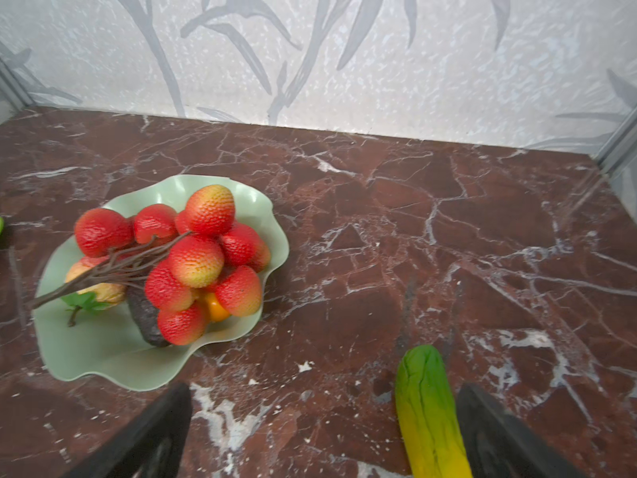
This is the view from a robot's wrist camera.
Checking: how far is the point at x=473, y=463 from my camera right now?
8.3 cm.
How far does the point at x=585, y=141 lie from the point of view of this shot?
45.8 cm.
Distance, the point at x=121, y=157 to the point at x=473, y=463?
58.8 cm.
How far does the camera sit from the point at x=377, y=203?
39.1 cm.
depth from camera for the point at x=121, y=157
47.3 cm.
